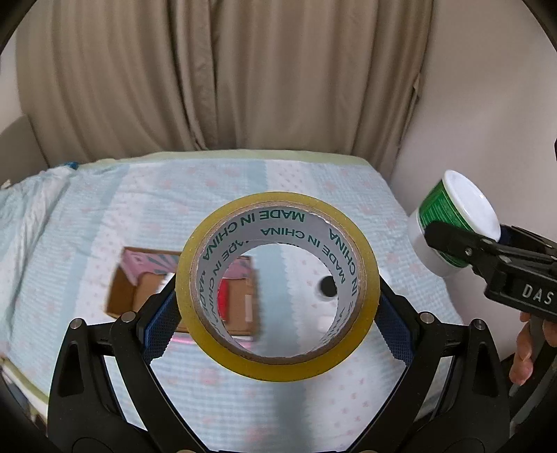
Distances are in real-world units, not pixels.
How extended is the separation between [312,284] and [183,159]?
0.72 metres

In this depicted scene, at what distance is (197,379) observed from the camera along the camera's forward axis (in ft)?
1.06

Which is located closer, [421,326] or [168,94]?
[421,326]

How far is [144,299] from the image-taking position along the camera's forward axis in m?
0.42

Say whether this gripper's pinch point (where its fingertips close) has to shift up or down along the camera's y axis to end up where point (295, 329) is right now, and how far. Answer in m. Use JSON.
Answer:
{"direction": "down", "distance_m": 0.218}

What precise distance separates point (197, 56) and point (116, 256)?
776mm

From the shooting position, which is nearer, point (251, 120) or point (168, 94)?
point (168, 94)

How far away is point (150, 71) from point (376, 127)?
104.0 cm

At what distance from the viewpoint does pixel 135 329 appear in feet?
0.21

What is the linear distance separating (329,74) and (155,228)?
83.3 centimetres

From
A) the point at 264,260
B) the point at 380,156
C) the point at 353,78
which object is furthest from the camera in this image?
the point at 380,156

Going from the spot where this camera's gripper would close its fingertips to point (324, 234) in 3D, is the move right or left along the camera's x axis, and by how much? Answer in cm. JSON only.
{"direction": "right", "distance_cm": 2.5}

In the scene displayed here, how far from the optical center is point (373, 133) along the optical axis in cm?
89.4

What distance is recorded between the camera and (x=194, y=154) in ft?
2.83

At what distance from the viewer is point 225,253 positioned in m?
0.11

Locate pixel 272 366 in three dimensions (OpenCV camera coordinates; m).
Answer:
(-0.002, 0.057, 0.068)

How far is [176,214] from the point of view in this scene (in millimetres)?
631

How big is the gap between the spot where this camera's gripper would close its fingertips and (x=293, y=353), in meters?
0.37

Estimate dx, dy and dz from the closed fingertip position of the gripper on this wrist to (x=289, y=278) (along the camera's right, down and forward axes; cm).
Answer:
(3.4, 11.9, 40.7)

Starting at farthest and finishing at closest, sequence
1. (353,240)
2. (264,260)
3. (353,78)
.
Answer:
(353,78)
(264,260)
(353,240)

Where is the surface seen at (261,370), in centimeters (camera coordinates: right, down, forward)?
(-0.6, 5.9, 6.7)

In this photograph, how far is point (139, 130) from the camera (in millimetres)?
756

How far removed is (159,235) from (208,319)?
22.96 inches

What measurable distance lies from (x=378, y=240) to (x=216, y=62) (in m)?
0.92

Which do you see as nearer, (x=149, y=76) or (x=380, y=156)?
(x=149, y=76)

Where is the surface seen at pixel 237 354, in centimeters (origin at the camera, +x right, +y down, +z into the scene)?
(-1.6, 5.4, 7.1)

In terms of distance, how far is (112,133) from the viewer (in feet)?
2.42
